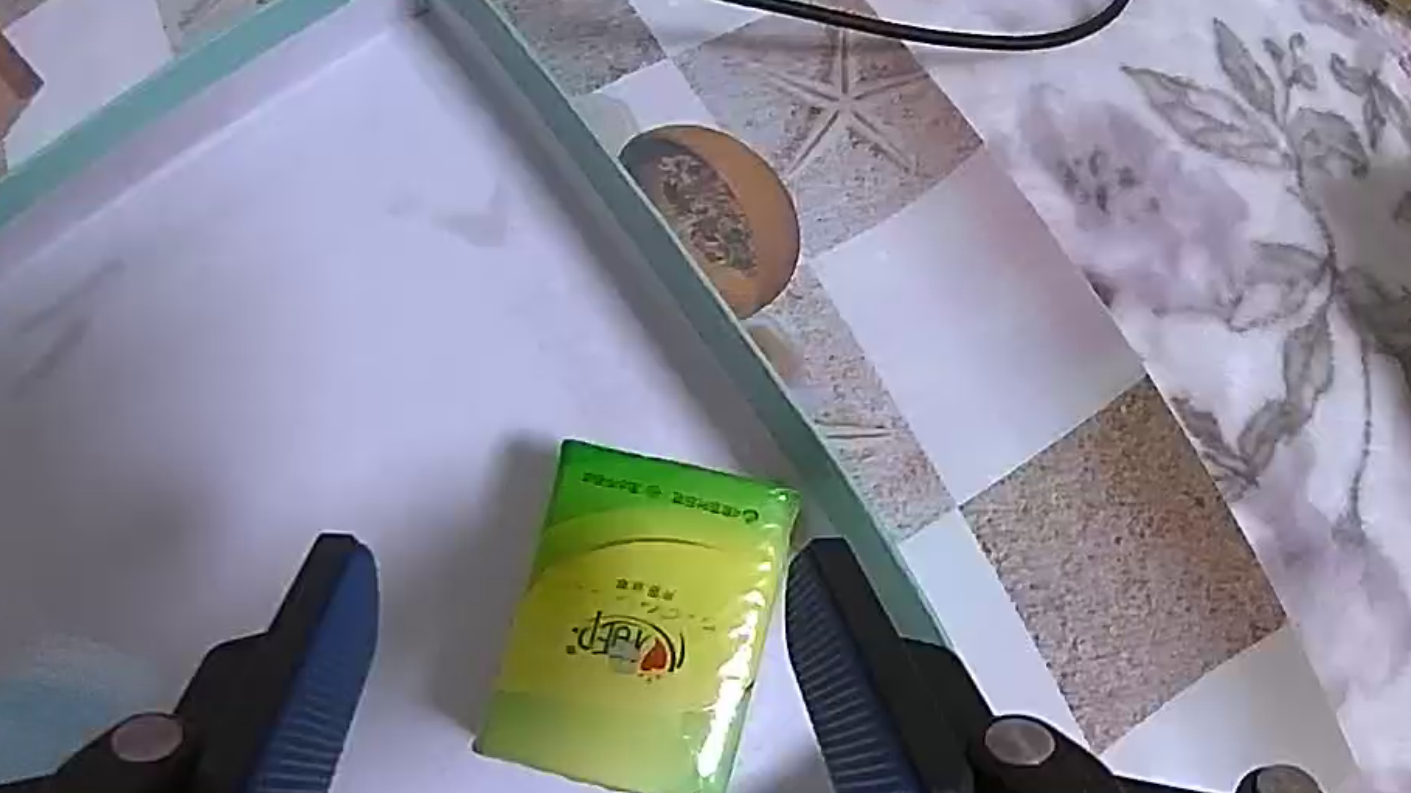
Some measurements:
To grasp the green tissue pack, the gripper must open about 45 millimetres.
